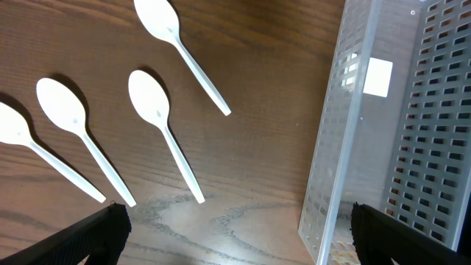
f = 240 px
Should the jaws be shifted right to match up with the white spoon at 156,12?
no
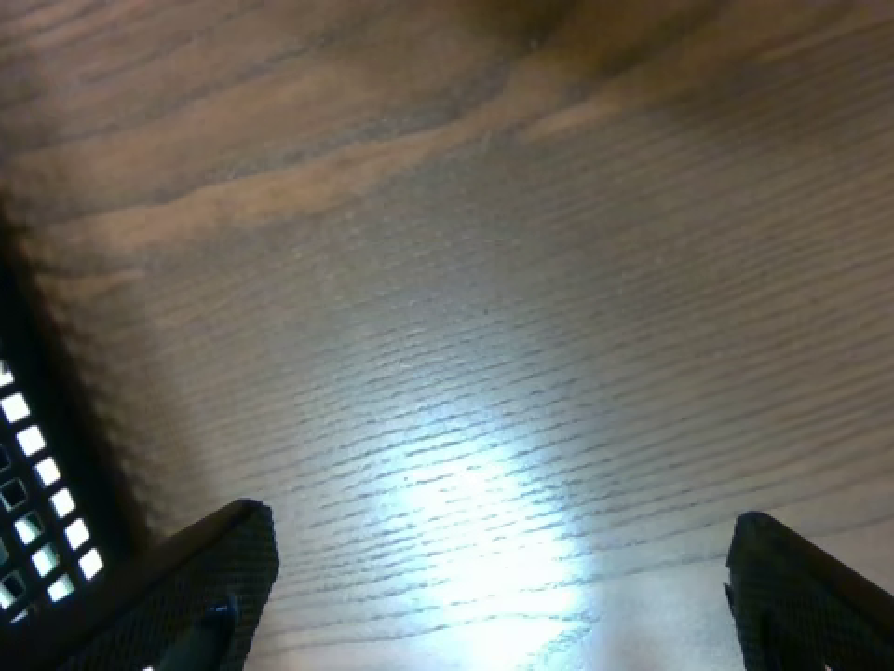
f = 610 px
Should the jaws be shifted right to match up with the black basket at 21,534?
no
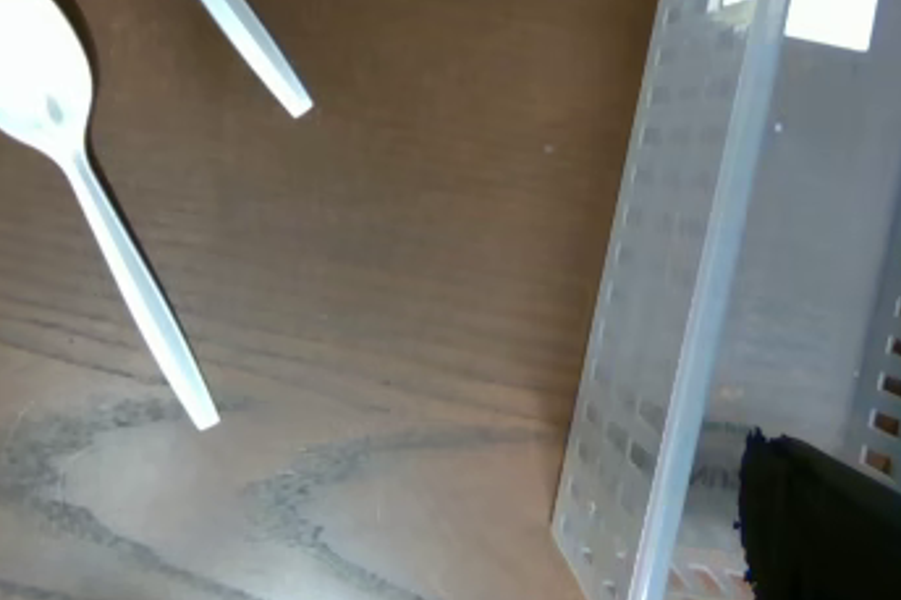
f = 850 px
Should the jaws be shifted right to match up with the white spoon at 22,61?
no
